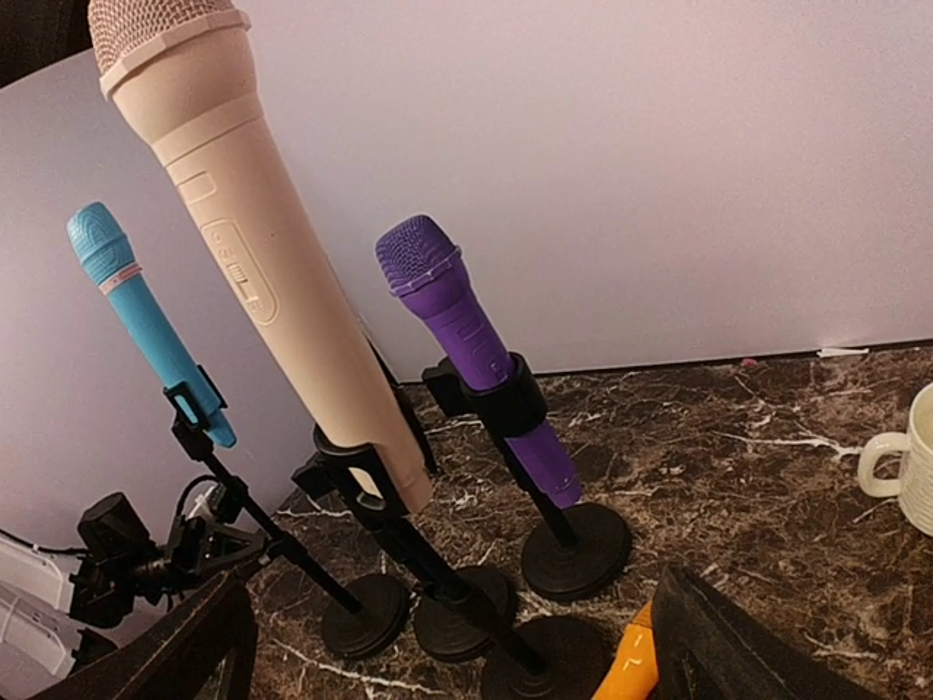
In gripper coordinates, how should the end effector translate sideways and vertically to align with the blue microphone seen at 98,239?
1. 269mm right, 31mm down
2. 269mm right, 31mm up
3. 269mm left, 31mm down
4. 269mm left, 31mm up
4. 269mm left, 31mm up
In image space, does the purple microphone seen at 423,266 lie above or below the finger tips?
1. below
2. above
2. above
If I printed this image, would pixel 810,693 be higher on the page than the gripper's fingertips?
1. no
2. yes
1. no
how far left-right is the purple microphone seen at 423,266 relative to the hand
18mm left
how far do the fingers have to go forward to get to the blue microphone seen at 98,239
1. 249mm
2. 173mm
1. 249mm
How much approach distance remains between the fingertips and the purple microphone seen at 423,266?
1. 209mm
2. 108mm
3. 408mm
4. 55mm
1. 209mm
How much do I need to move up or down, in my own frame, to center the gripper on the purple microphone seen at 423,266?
10mm up
